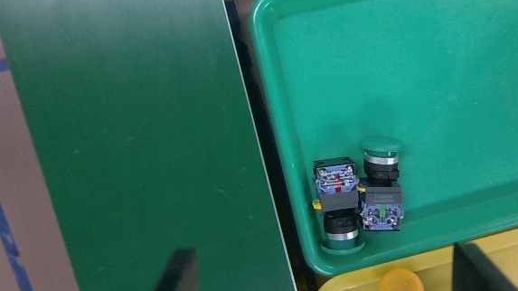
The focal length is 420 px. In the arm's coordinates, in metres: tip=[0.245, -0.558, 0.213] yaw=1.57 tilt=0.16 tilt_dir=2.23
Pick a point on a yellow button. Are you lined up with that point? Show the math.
Yellow button: pixel (400, 288)
Where the gripper would land: (276, 166)
Error right in the image ≈ 0.097 m
Error up in the image ≈ -0.099 m
Image right, in the arm's axes = (cos(yaw), sin(yaw)) = (cos(1.57), sin(1.57)) = (0.001, 1.000)
Image up, in the arm's axes = (-sin(yaw), cos(yaw)) = (-1.000, 0.001)
Move = error right * image right + error up * image up = 0.097 * (0.001, 1.000) + (-0.099) * (-1.000, 0.001) = (0.099, 0.097) m
Goal = tip + move = (0.245, -0.558) + (0.099, 0.097) = (0.344, -0.461) m
Distance to move = sqrt(0.099^2 + 0.097^2) = 0.139 m
Lined up (within 0.02 m)? 0.139 >= 0.02, so no
